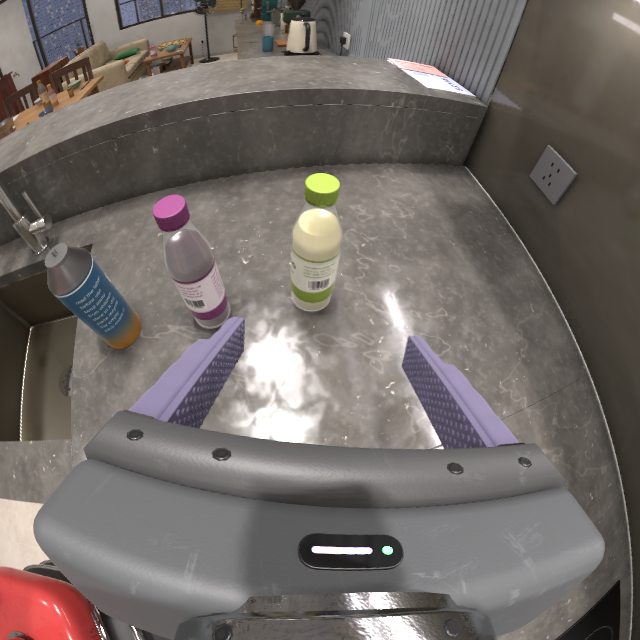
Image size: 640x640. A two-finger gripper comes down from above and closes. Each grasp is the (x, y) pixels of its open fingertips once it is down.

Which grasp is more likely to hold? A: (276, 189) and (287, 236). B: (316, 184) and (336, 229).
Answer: B

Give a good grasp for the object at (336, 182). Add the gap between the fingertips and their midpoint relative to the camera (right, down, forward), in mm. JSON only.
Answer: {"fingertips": [[294, 203], [346, 208]], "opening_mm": 54, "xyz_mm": [0, -119, 308]}

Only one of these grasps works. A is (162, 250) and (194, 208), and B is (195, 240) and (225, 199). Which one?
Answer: A

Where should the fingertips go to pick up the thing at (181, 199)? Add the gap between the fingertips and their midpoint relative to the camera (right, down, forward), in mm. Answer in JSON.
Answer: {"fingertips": [[152, 239], [201, 217]], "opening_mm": 56, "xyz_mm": [-144, -93, 282]}

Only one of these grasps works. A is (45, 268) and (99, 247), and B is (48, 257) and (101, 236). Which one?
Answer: A

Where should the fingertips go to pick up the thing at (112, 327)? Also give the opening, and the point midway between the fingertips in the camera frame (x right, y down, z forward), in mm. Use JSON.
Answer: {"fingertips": [[44, 268], [99, 255]], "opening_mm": 87, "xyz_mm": [-286, -66, 272]}

